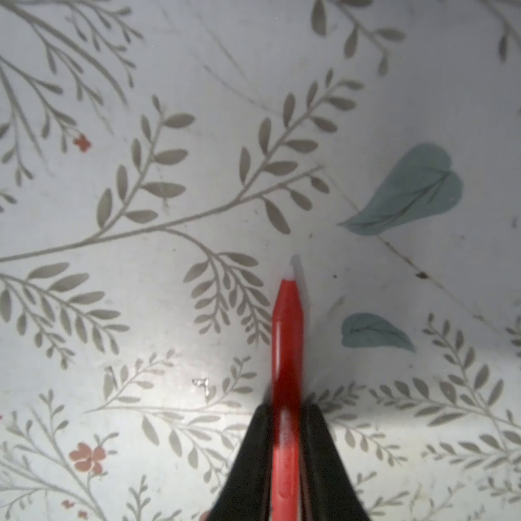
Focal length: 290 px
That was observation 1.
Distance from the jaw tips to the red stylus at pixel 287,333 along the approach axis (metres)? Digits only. 0.006
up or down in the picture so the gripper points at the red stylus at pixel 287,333 up
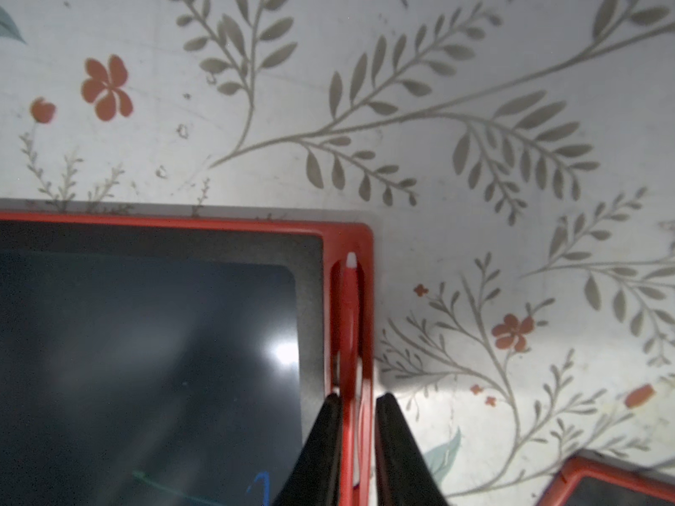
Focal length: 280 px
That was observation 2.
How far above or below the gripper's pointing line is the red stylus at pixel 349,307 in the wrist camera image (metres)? 0.033 up
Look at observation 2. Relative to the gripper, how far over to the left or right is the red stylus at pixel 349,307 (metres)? 0.005 left
